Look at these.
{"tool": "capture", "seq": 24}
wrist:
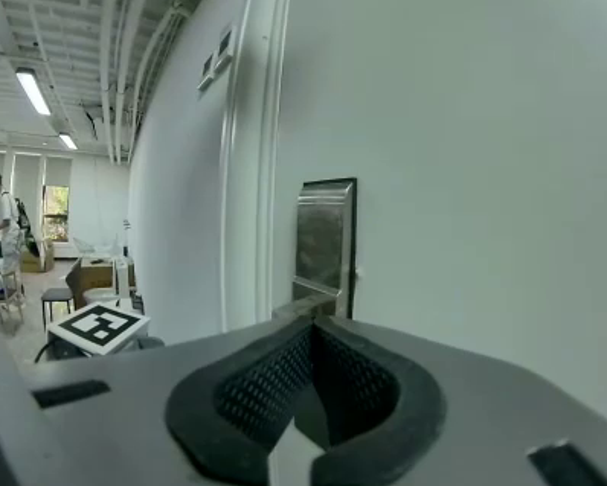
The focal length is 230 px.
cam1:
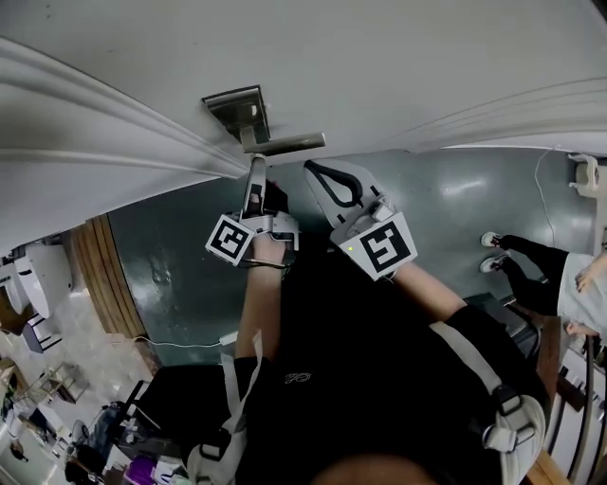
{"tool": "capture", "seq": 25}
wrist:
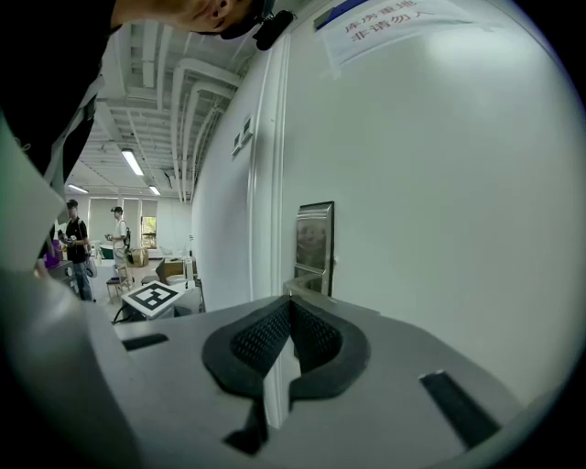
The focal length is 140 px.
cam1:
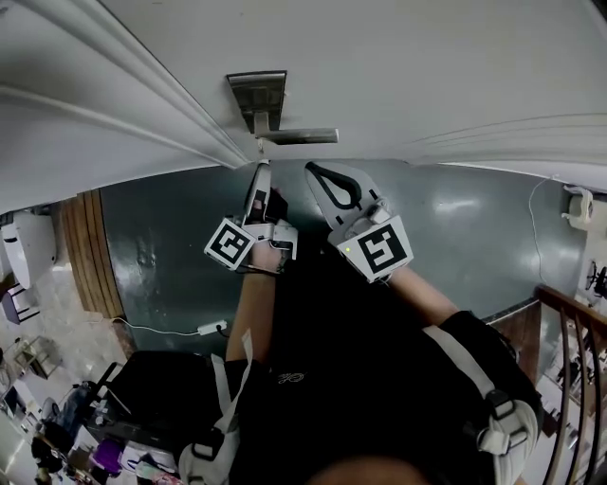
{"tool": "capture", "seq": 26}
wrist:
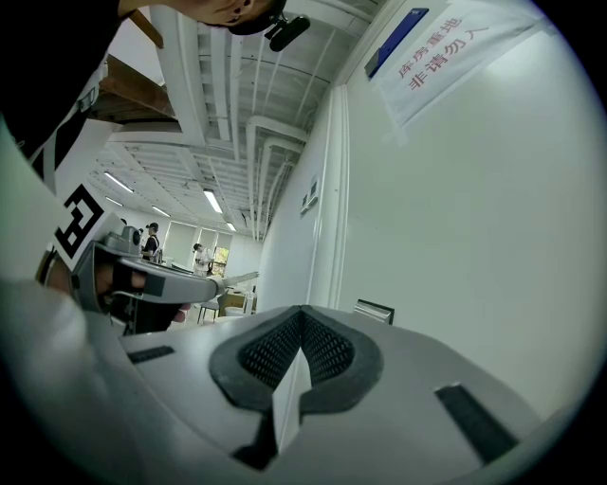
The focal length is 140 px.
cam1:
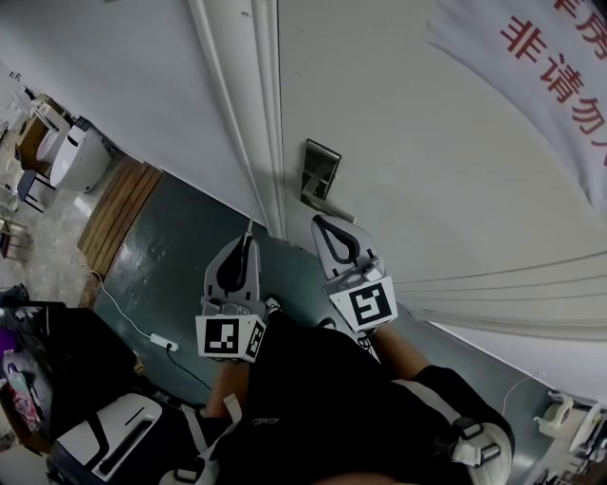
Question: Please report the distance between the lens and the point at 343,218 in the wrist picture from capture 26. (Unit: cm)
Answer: The camera is 31.2 cm from the point at 343,218 in the wrist picture from capture 26.

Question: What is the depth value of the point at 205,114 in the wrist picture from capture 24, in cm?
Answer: Estimated at 49.6 cm.

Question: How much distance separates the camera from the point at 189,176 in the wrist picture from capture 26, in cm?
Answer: Approximately 196.0 cm.

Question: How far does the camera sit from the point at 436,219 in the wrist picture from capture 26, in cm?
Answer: It's about 12.2 cm away.

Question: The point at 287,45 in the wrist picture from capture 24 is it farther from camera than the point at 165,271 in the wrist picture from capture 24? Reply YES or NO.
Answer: NO

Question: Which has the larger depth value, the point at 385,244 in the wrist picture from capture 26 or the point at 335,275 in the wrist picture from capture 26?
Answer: The point at 335,275 in the wrist picture from capture 26.

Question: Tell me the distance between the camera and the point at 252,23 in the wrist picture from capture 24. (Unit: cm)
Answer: 28.7 cm.

